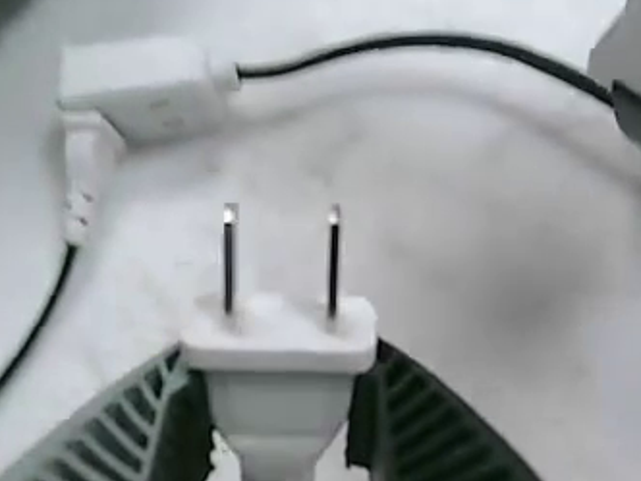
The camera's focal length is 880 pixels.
(1) Compute the depth of the spot at column 514, row 207 in camera coordinates. Give it in cm. Format: JSON
Solution: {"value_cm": 22.8}
(2) In the actual world, the white two-prong plug at pixel column 275, row 327 is how far from the spot at column 508, row 331 (cm)? Format: JSON
Solution: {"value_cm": 11.1}
(3) Is it more than 6 cm from the camera to the white two-prong plug at pixel column 275, row 327? Format: JSON
Solution: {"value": true}
(4) How far off is the white outlet socket at pixel column 143, row 93 from whoever took this picture (cm)? Format: JSON
Solution: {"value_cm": 24.6}
(5) Between the spot at column 352, row 358 and the spot at column 358, row 16, what's closest to the camera? Format: JSON
Solution: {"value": "spot at column 352, row 358"}
(6) how far the white outlet socket at pixel column 143, row 93 from the spot at column 358, row 16
Give it in cm. Format: JSON
Solution: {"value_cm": 6.7}
(7) Farther one, the spot at column 277, row 255 or the spot at column 321, row 323? Format: JSON
Solution: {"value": "spot at column 277, row 255"}
(8) Range to the spot at column 636, row 176 (cm)? Format: JSON
Solution: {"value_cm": 22.6}
